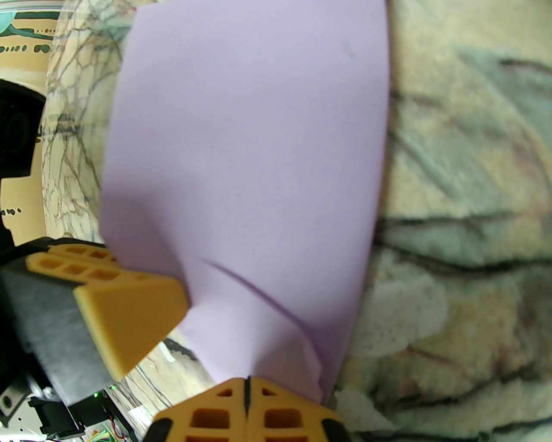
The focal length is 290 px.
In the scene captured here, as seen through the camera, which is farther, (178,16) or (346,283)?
(178,16)

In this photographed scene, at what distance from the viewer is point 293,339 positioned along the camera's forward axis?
0.250 feet

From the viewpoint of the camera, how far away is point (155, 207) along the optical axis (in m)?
0.106

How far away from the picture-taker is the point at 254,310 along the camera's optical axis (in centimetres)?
8.4

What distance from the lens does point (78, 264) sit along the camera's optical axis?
3.66 inches

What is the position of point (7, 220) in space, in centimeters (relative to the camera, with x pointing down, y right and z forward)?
(-0.8, -51.5, 44.0)

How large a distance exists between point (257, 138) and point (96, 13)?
232 mm

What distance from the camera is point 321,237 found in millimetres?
66

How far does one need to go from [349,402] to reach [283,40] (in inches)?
3.99

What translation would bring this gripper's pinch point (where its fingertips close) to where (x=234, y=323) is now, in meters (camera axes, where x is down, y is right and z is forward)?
(-0.016, -0.007, 0.001)

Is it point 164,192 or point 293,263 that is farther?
point 164,192

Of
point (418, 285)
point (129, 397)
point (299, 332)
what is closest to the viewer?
point (418, 285)

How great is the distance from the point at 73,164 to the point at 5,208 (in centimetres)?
40.9

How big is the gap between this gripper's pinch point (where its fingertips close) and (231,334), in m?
0.015

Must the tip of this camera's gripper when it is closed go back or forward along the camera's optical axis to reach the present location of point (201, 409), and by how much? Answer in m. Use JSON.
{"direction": "back", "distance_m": 0.024}

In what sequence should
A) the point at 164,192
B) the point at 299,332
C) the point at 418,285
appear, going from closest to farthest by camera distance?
the point at 418,285
the point at 299,332
the point at 164,192

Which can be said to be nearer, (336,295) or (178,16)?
(336,295)

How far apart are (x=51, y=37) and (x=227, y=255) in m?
0.675

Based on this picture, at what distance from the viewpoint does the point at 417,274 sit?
53 millimetres

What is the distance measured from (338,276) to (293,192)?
0.074 ft

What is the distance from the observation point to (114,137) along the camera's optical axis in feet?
0.405

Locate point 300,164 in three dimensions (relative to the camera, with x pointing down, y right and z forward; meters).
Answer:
(-0.014, 0.012, 0.067)

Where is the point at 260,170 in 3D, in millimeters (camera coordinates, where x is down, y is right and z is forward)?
(-14, 3, 75)

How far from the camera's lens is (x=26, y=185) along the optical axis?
0.463 metres

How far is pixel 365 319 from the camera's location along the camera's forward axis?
6.3cm

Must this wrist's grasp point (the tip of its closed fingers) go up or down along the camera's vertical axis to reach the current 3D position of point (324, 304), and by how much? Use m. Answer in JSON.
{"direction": "up", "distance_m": 0.029}
